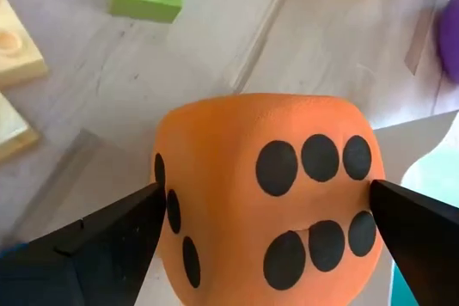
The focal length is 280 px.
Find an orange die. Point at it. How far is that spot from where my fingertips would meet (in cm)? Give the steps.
Where the fingertips would meet: at (275, 197), depth ≈ 10.9 cm
Orange die: at (262, 194), depth ≈ 8.1 cm
Ahead = object depth - fingertip depth = 8.1 - 10.9 = -2.8 cm
Right of the fingertips ≈ -0.6 cm
Down from the fingertips ≈ -0.6 cm
Straight-line distance = √(ahead² + right² + down²) = √((-2.8)² + (-0.6)² + (-0.6)²) = 2.9 cm
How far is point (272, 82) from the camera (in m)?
0.187
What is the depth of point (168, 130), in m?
0.103
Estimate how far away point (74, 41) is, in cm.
12.7
